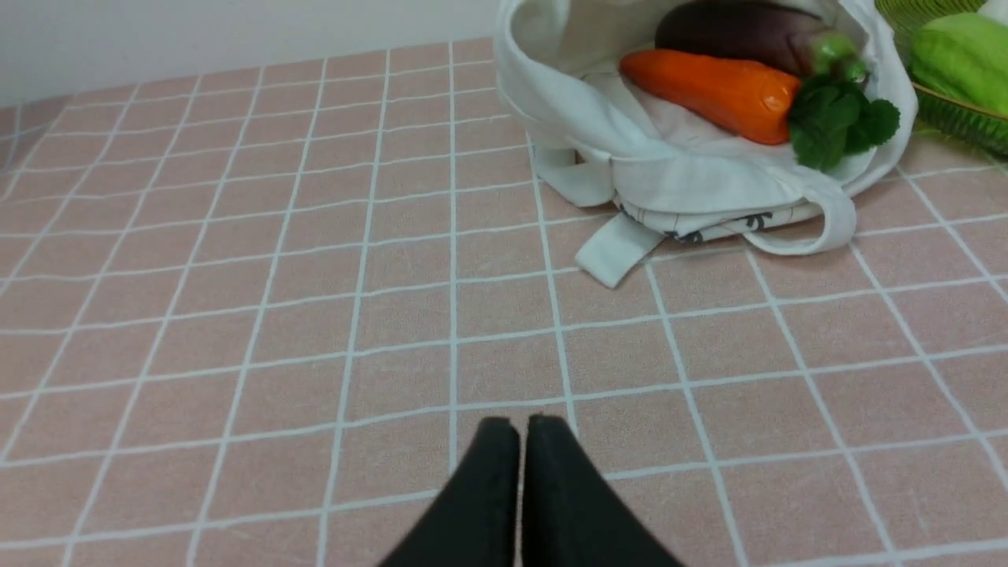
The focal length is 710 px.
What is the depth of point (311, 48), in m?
0.550
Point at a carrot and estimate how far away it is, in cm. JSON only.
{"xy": [736, 91], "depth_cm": 38.4}
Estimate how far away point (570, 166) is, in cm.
38.4
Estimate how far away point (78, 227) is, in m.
0.414
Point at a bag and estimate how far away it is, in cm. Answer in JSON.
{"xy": [702, 186], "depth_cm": 30.8}
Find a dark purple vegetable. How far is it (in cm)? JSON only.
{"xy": [754, 30], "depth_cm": 39.2}
